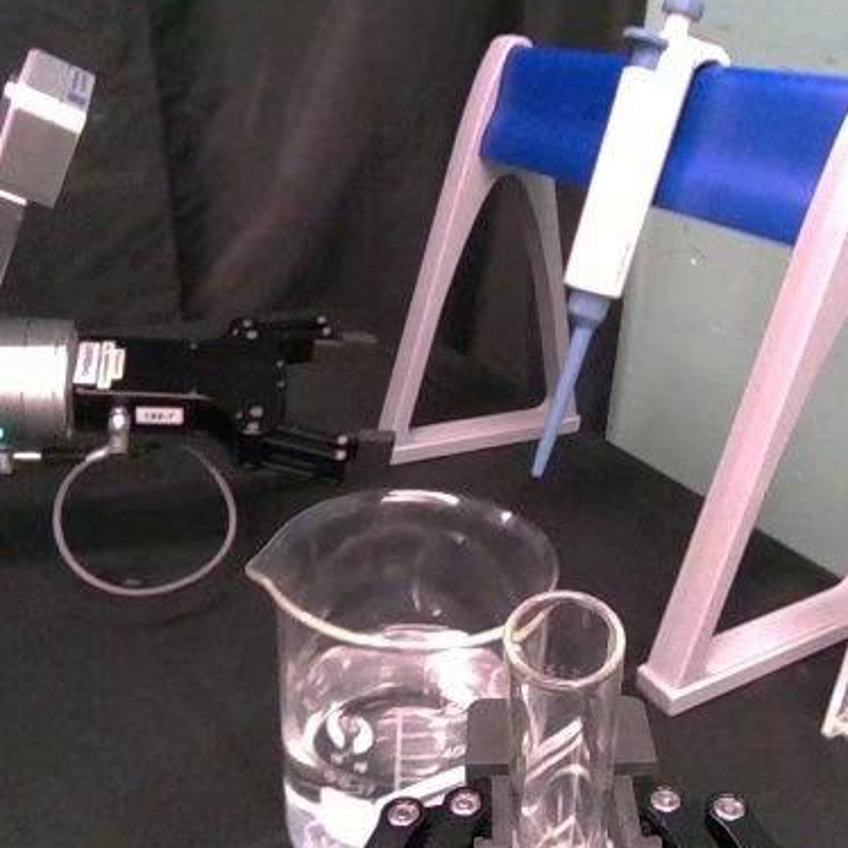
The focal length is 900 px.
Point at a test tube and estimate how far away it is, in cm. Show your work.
Location: (563, 842)
Edge pixels: (513, 750), (613, 750)
Apparent size = 613 - 513 = 100 px
Physical size ~ 1.6 cm
Distance from the camera = focal length * physical size / apparent size = 900 * 1.6 / 100 = 14.4 cm
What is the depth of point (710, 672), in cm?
41.5
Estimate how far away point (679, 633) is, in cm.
40.2
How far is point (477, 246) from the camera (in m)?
0.963
